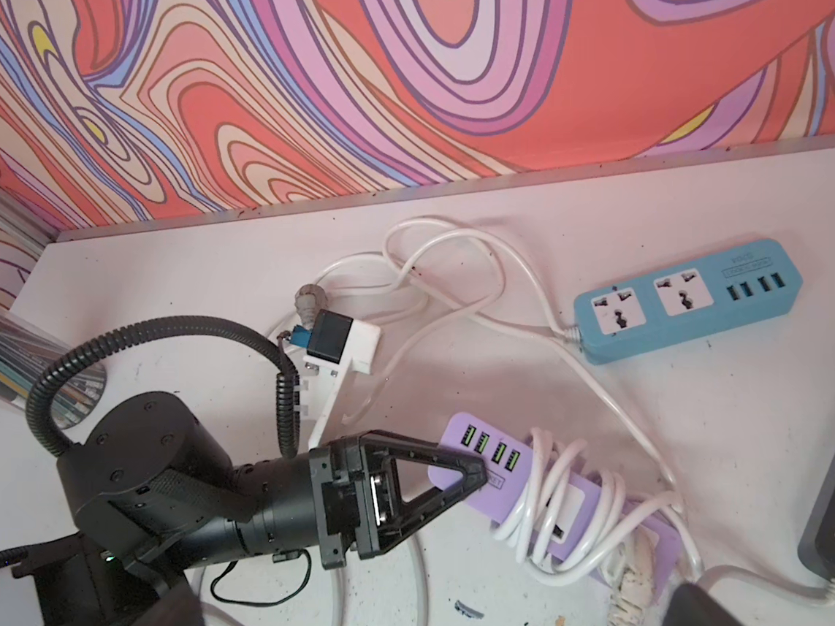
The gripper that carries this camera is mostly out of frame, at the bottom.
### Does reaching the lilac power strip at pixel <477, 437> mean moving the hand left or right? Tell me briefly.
Right, no doubt.

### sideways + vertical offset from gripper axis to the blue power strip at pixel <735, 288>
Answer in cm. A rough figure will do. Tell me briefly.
You'd move 23 cm to the right and 5 cm down.

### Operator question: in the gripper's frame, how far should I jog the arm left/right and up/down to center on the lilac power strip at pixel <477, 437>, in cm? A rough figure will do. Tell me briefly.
Go 3 cm to the right and 12 cm down.

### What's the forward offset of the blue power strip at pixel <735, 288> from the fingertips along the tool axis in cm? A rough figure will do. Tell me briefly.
About 29 cm, forward only.

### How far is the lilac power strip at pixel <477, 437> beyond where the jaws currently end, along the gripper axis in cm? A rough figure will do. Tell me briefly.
Around 21 cm forward.

